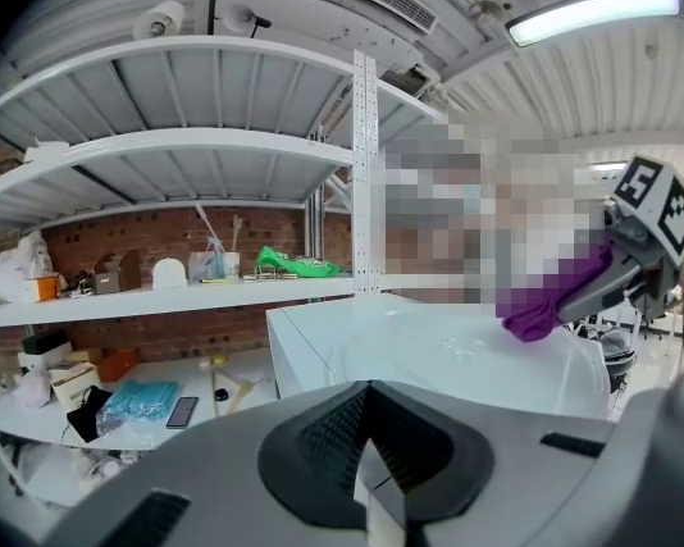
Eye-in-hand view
**Question:** the depth at the surface at (x=300, y=418)? [inches] Reply in plain English.
**Answer:** The z-distance from the camera to the surface at (x=300, y=418) is 2.5 inches.

**Question:** Camera-to-surface at (x=229, y=409) range? [inches] Reply in plain English.
**Answer:** The surface at (x=229, y=409) lies at roughly 20.7 inches from the camera.

**Question:** Say the depth of the surface at (x=250, y=156). [inches] Reply in plain English.
**Answer:** The surface at (x=250, y=156) lies at roughly 23.1 inches from the camera.

**Question:** How much distance separates the camera from the surface at (x=286, y=354)? [inches] Reply in plain English.
**Answer:** The distance from the camera to the surface at (x=286, y=354) is 7.5 inches.

**Question:** Distance of the surface at (x=346, y=250) from the lens? [inches] Reply in plain English.
**Answer:** The range from the camera to the surface at (x=346, y=250) is 53.3 inches.

